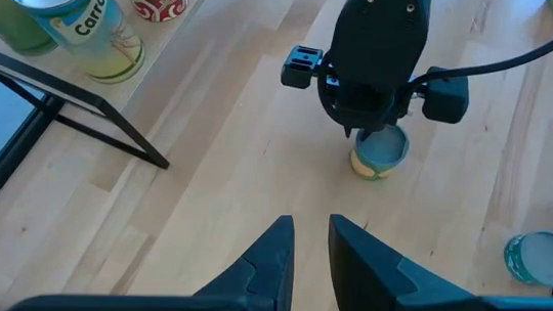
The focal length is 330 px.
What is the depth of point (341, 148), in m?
0.466
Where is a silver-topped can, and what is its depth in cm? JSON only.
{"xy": [75, 10], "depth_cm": 25.9}
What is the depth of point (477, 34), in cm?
52.2
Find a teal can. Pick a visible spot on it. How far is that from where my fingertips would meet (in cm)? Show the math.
Where the fingertips would meet: at (308, 230), depth ~ 11.0 cm
Teal can: at (542, 256), depth ~ 38.3 cm
Forward = object depth - fingertip depth = 38.3 - 11.0 = 27.3 cm
Right of the fingertips ~ 30.0 cm
Down from the fingertips ~ 7.9 cm
Distance = sqrt(forward**2 + right**2 + down**2) = sqrt(27.3**2 + 30.0**2 + 7.9**2) = 41.3 cm
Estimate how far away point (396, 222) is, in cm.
43.0
